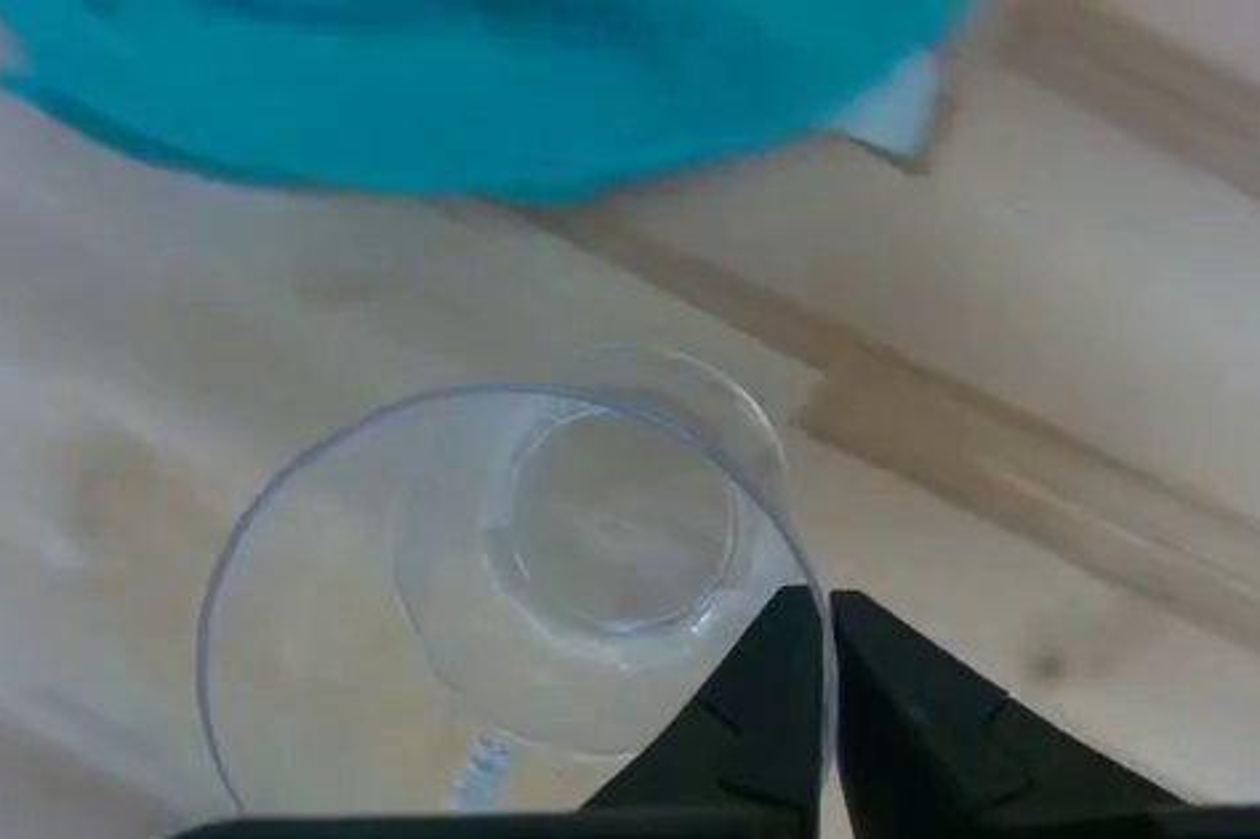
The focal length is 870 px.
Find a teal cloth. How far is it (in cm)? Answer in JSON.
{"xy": [472, 97], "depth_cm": 14.8}
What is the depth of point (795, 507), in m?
0.190
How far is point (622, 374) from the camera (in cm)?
18.9
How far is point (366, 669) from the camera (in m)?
0.190
